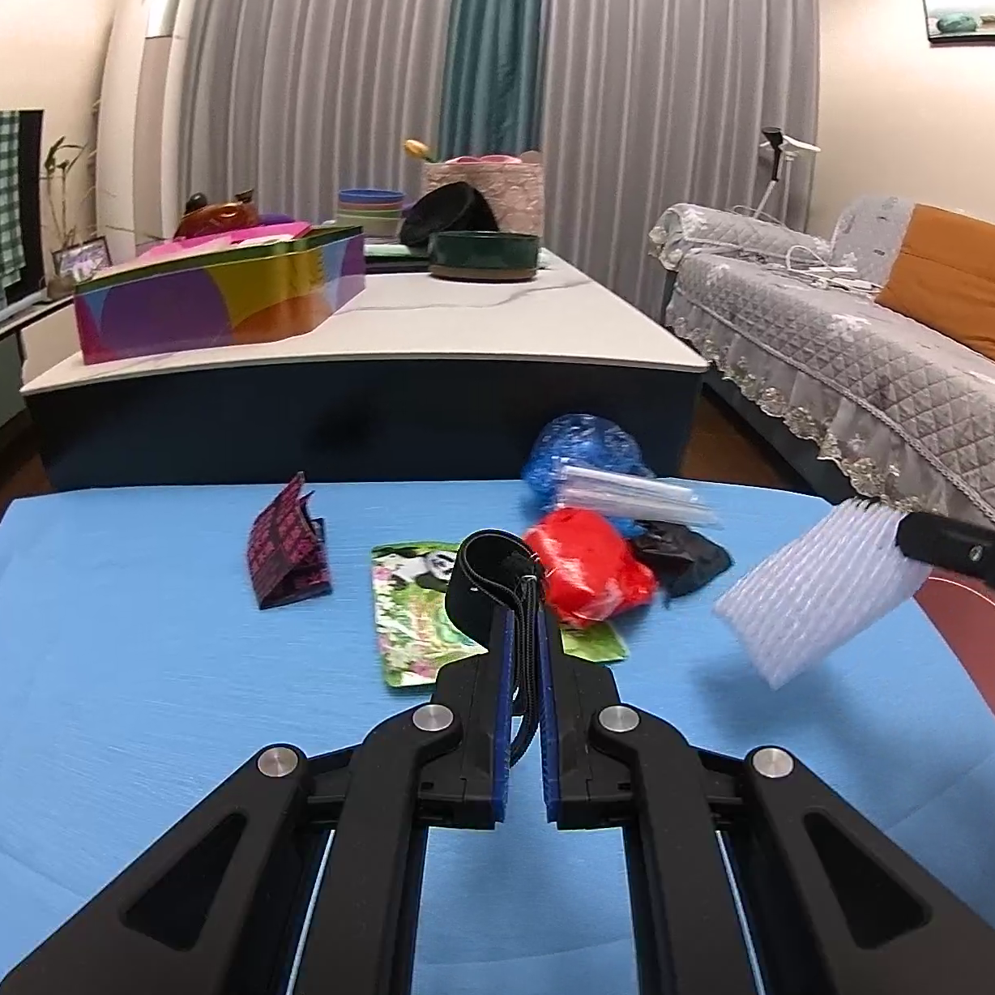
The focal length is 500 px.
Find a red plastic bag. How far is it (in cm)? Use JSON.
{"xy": [596, 580], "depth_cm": 23.7}
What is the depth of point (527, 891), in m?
0.14
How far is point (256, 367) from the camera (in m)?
0.29
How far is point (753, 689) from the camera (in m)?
0.22
